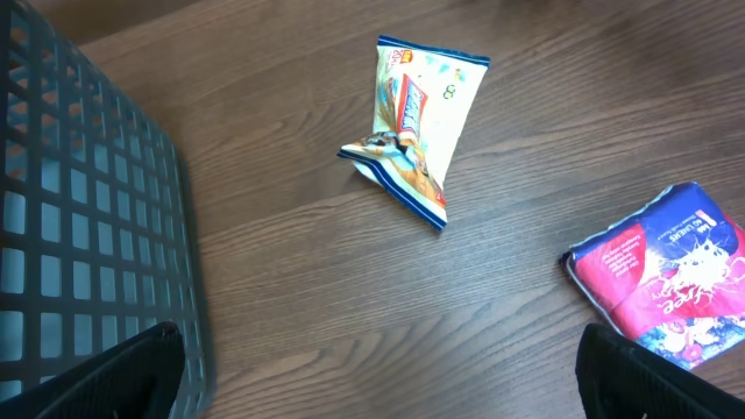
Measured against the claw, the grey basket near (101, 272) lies left.
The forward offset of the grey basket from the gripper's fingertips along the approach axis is 15 cm.
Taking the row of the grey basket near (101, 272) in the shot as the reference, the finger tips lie below it.
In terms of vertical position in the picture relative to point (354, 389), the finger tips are further up.
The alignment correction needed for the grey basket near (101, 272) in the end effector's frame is 20 cm to the left and 9 cm down.
